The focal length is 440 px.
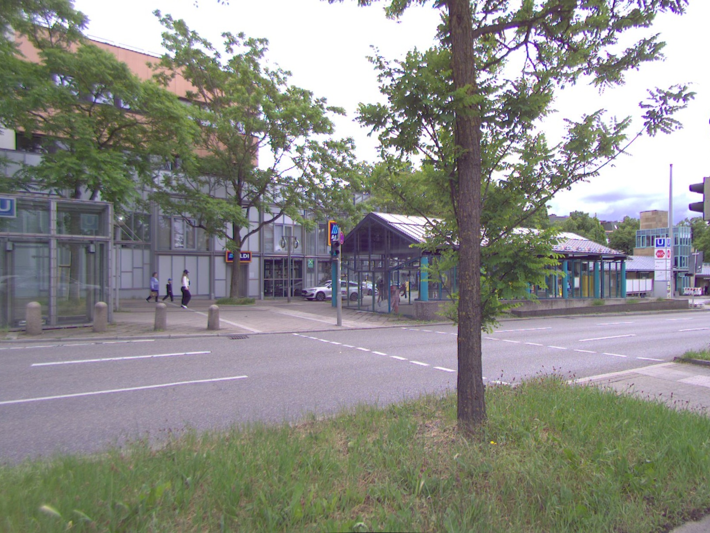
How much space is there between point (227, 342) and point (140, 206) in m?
17.1

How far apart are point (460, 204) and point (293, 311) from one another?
54.7 ft

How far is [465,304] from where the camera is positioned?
129 inches

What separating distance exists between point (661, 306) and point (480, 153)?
2938 centimetres

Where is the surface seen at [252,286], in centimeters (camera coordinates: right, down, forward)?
(-702, 134, 3061)

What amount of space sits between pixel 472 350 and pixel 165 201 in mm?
18409

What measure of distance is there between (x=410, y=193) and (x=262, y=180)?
2262 centimetres

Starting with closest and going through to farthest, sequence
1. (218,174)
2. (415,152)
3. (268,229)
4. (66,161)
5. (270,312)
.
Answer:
(415,152) → (66,161) → (270,312) → (218,174) → (268,229)

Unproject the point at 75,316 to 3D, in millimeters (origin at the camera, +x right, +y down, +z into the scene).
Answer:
(-9277, 1612, 15048)

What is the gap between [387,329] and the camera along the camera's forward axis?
13.8 meters

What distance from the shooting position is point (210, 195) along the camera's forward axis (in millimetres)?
24783

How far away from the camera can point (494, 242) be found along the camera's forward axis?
3554 millimetres

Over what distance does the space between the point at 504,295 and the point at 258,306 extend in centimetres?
1879

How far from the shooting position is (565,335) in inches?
461

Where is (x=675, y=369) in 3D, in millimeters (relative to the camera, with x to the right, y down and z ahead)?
(5272, 1623, 6907)

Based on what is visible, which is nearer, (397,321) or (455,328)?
(455,328)

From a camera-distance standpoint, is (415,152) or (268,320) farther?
(268,320)

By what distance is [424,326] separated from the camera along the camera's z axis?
1480cm

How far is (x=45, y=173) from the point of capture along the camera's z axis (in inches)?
599

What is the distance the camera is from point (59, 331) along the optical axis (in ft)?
38.8

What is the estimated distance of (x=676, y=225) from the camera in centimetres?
5556

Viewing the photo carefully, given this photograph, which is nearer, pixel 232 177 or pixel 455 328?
pixel 455 328

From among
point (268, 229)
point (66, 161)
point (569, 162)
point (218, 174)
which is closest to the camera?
point (569, 162)
